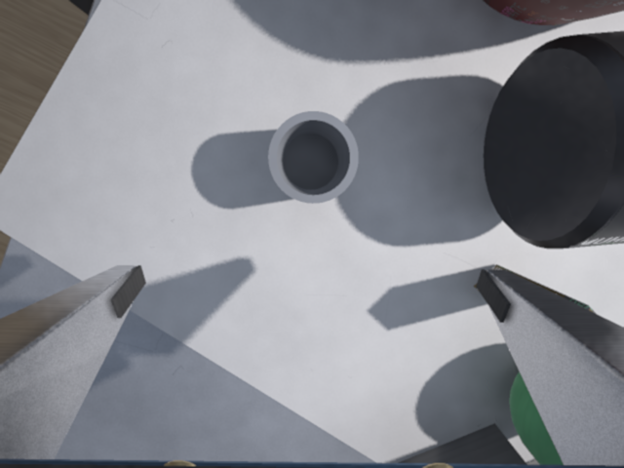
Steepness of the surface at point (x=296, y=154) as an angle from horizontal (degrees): 0°
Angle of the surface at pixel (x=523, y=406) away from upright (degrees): 2°
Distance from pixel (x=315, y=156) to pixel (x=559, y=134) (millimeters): 106 mm
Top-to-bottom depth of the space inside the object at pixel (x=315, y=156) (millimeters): 38 mm
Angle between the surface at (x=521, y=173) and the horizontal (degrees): 90°
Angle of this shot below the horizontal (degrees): 80°
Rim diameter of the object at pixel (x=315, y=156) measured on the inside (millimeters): 31 mm
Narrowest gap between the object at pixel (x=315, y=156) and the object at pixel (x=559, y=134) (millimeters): 74 mm
